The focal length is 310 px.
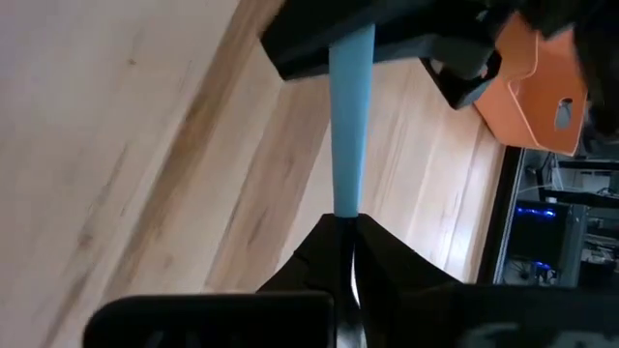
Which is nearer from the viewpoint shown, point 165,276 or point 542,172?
point 165,276

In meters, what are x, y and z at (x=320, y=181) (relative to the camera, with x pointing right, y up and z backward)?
(0.004, -0.005, -0.213)

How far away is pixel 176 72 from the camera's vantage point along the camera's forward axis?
14.8 cm

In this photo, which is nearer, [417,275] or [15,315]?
[417,275]

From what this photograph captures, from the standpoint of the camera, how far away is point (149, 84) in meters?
0.141

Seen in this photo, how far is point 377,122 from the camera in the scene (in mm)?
249

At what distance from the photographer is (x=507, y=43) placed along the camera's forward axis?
0.903 ft

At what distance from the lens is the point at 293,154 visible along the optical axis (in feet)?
0.645

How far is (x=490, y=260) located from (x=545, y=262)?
7.976 ft

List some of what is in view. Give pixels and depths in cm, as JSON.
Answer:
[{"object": "blue utensil", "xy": [350, 116], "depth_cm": 9.1}]

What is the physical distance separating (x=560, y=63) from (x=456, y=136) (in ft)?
0.658

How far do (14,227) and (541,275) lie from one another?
10.044 ft

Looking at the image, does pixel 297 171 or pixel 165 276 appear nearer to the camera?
pixel 165 276

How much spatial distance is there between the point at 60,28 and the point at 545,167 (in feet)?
12.382

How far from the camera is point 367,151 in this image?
0.798ft

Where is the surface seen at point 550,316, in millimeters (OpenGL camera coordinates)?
(27, -16, -35)

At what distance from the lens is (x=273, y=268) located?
0.630 ft

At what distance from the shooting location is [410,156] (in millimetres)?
283
